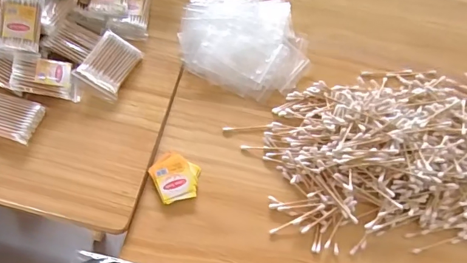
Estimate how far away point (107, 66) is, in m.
0.556
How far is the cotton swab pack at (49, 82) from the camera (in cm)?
54.4
